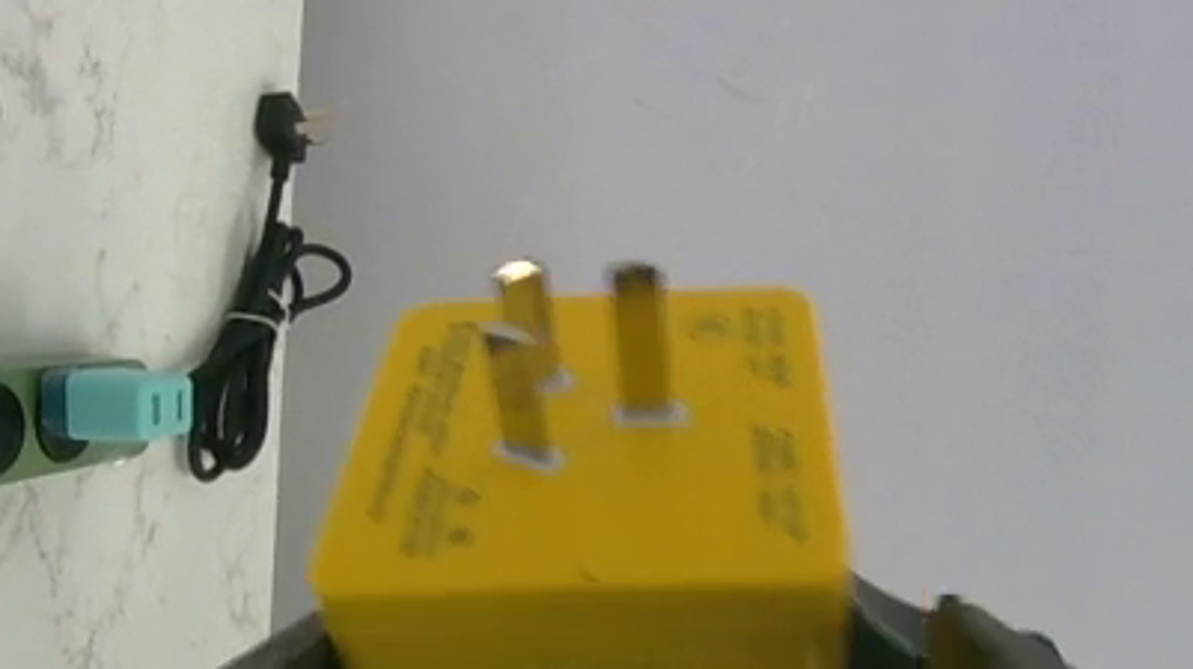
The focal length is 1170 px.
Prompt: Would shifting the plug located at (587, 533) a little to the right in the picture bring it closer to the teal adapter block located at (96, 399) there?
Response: no

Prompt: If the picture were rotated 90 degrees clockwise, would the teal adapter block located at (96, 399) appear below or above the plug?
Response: above

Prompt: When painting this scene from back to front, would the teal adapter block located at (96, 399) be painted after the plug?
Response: no

